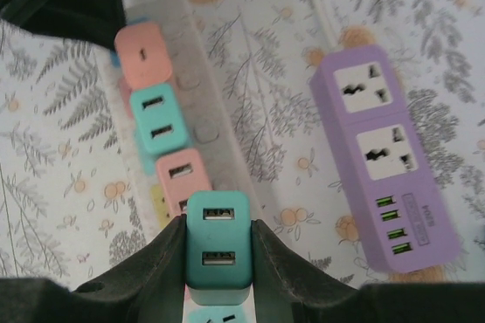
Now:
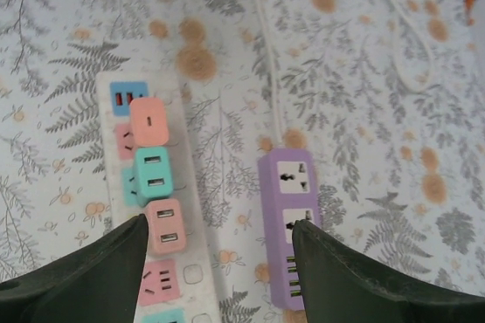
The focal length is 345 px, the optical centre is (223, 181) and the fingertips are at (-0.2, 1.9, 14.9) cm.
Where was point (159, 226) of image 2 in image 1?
[174, 189]
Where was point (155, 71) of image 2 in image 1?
[153, 6]
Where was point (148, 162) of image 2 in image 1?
[147, 108]
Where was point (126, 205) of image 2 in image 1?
[145, 175]
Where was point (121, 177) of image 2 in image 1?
[133, 141]
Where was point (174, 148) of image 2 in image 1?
[194, 91]
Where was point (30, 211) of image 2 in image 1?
[44, 209]
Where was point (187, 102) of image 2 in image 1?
[200, 33]
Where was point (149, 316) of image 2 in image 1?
[197, 311]
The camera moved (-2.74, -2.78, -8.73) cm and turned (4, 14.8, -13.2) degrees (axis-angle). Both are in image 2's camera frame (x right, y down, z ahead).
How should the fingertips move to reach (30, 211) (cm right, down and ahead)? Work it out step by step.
Same point in image 1: (44, 209)
Lens distortion: small
Corrected for the turn = (44, 209) rotated by (-4, -14.8, 13.2) degrees = (-96, 179)
Parallax in x = -96 - 30 = -126 px
Pixels from centre = -96 - 223 = -319 px
Depth = (focal length * move right - pixels from centre * move ahead) / parallax = (345 * (-2.74) - (-319) * (-8.73)) / (-126) = (-945.3 - 2784.87) / (-126) = -3730.17 / (-126) = 29.6 cm
Right of the camera: about -16.8 cm
Down from the camera: about 2.6 cm
From the fingertips = (right, down, depth) - fingertips = (-16.8, 2.6, 29.6) - (-0.2, 1.9, 14.9) = (-16.6, 0.7, 14.7) cm
Would closing now pinch that exact spot? no
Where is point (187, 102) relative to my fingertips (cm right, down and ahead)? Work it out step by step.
Same point in image 1: (200, 33)
Lens distortion: small
Corrected for the turn = (200, 33) rotated by (-4, -14.8, 13.2) degrees = (143, 44)
Parallax in y = 44 - 102 = -58 px
Pixels from centre = 44 - 181 = -137 px
Depth = (focal length * move down - pixels from centre * move ahead) / parallax = (345 * (-2.78) - (-137) * (-8.73)) / (-58) = (-959.1 - 1196.01) / (-58) = -2155.11 / (-58) = 37.2 cm
Right of the camera = (x - centre x) * depth / focal length = (187 - 223) * 37.2 / 345 = -3.9 cm
Down from the camera = (y - centre y) * depth / focal length = (102 - 181) * 37.2 / 345 = -8.5 cm
From the fingertips = (right, down, depth) - fingertips = (-3.9, -8.5, 37.2) - (-0.2, 1.9, 14.9) = (-3.7, -10.4, 22.3) cm
Would closing now pinch that exact spot? no
